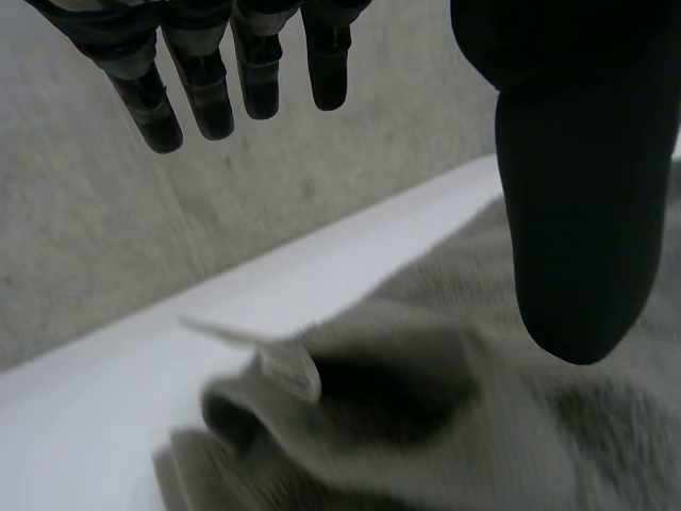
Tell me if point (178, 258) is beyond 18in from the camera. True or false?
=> True.
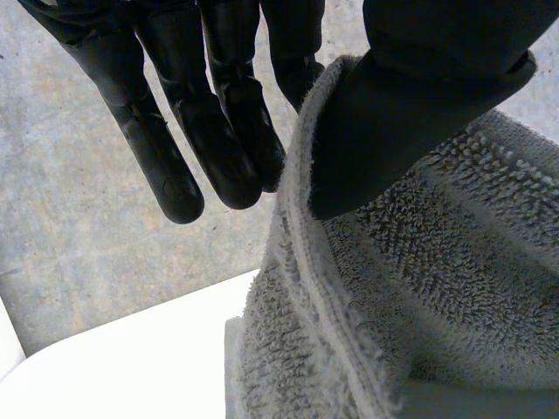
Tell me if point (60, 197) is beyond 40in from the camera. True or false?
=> False.
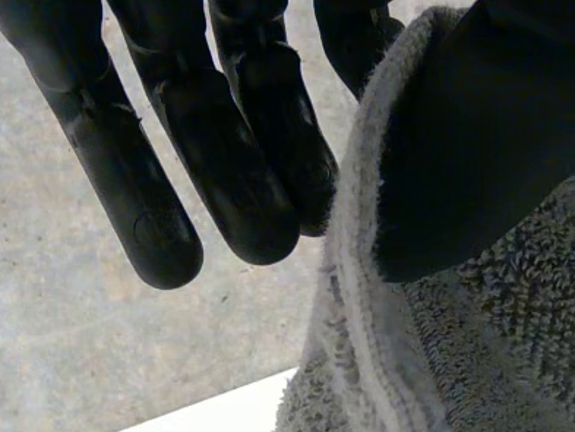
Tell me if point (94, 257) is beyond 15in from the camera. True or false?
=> True.
